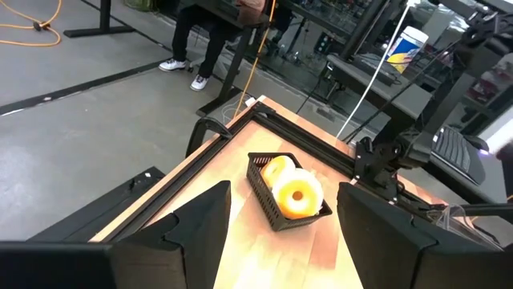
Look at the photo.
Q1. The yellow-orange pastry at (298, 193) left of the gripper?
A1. No

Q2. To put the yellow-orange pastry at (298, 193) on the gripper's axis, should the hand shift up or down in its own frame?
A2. down

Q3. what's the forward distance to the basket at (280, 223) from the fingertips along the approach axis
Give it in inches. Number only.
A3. 10.4

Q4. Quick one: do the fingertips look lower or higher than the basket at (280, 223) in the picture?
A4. Higher

